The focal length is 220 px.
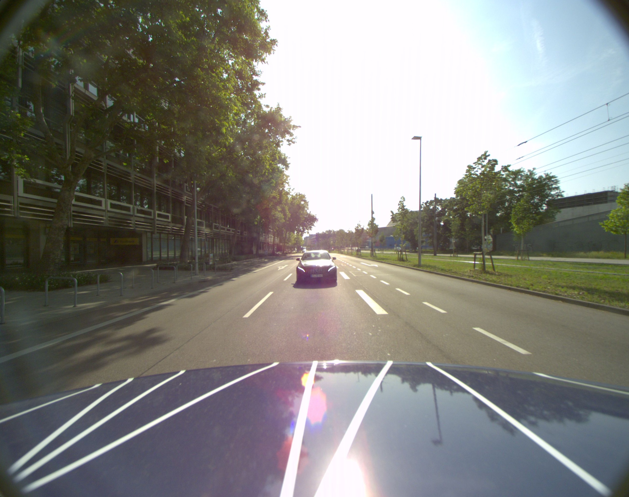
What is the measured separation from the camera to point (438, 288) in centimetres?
834

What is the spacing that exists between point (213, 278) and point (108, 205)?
441 inches

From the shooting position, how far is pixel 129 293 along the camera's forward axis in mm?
9127

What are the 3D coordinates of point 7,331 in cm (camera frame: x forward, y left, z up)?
(494, 690, -180)

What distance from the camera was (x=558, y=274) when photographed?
10.00 m

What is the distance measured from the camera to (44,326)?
17.4 feet

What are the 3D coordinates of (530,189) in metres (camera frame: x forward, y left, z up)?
(50.68, -49.33, 14.18)

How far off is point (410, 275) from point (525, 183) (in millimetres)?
67470

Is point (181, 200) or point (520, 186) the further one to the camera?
point (520, 186)

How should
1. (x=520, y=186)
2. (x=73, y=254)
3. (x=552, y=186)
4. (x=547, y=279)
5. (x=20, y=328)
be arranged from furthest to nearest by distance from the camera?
1. (x=520, y=186)
2. (x=552, y=186)
3. (x=73, y=254)
4. (x=547, y=279)
5. (x=20, y=328)

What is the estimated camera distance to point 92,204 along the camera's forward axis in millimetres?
16681

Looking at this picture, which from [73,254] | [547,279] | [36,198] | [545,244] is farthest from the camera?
[545,244]

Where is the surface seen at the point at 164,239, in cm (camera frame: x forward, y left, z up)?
(2473, 1692, 132)

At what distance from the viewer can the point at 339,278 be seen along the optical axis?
1201cm

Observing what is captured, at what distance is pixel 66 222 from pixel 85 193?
35.2ft

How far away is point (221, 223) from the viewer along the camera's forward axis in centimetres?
3657

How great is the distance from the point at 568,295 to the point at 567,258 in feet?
105

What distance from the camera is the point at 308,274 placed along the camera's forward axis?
30.5ft

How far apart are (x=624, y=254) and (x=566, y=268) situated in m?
20.5

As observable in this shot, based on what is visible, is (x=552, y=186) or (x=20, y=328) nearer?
(x=20, y=328)

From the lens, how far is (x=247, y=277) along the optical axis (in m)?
14.1

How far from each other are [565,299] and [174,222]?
3135cm

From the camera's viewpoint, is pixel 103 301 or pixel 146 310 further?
pixel 103 301
